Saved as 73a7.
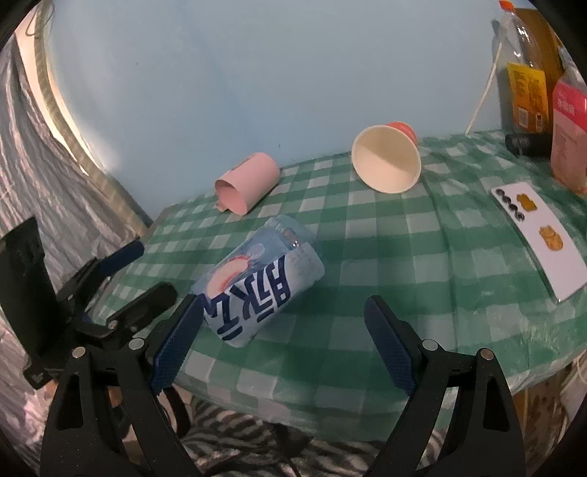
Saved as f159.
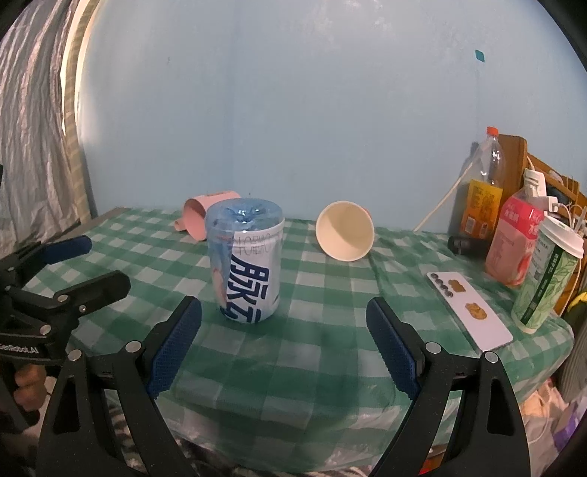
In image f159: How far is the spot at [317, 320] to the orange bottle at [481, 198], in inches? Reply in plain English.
The real-world distance between the spot at [317, 320] and the orange bottle at [481, 198] is approximately 16.7 inches.
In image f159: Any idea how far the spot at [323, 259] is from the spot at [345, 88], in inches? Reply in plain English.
The direct distance between the spot at [323, 259] and the spot at [345, 88] works out to 13.3 inches.
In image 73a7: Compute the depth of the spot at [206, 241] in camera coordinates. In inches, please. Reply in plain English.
The spot at [206, 241] appears at a camera distance of 14.2 inches.
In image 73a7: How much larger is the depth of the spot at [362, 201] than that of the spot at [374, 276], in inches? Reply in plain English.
The depth of the spot at [362, 201] exceeds that of the spot at [374, 276] by 3.3 inches.
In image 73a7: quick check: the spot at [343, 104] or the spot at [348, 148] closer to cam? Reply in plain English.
Of the spot at [343, 104] and the spot at [348, 148], the lower depth value goes to the spot at [343, 104].
